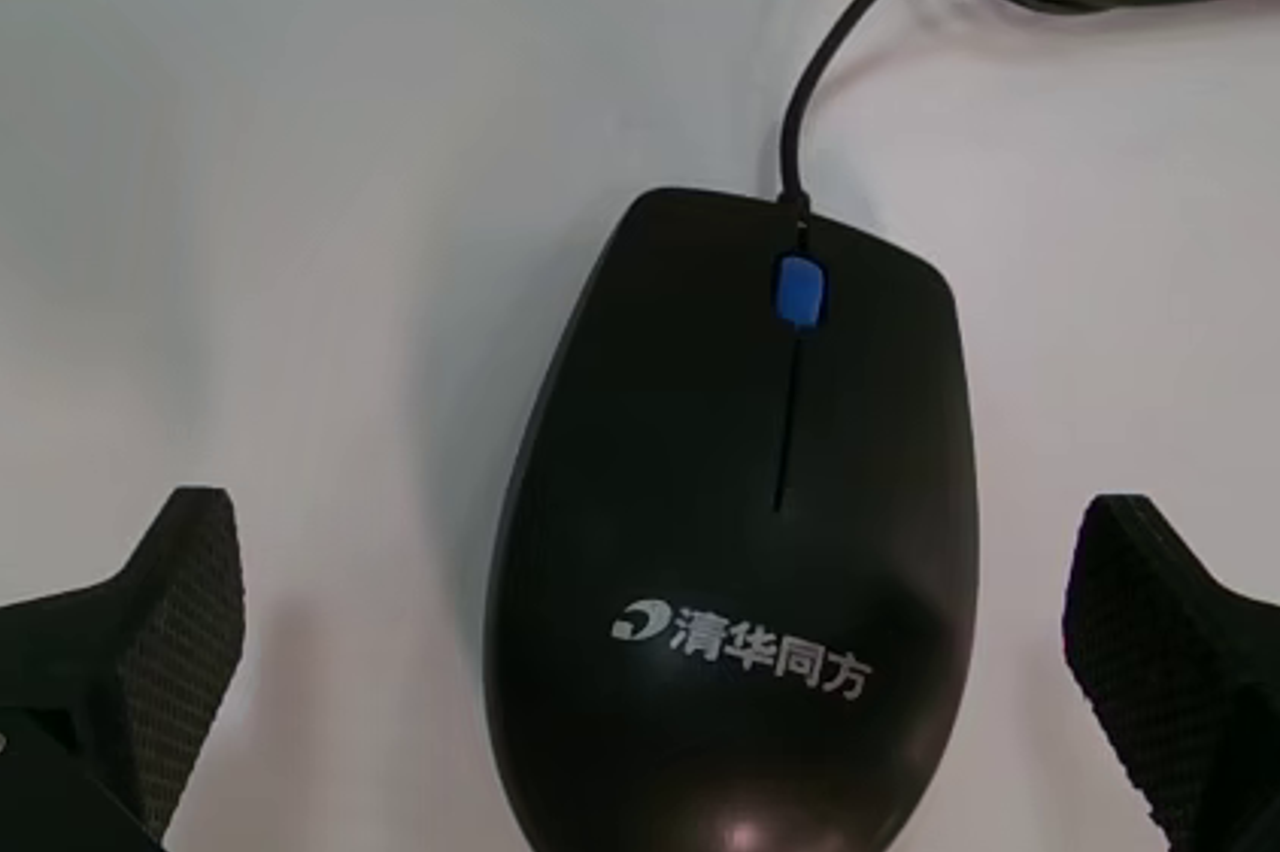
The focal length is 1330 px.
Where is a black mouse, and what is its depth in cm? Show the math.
Location: (741, 559)
Edges: (502, 533), (970, 618)
Apparent size = sqrt((970 - 502)^2 + (618 - 533)^2) = 476 px
True size ≈ 6.1 cm
Depth = focal length * true size / apparent size = 1330 * 6.1 / 476 = 17.0 cm
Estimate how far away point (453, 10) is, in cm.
23.8
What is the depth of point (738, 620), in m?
0.159
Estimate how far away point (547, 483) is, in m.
0.171
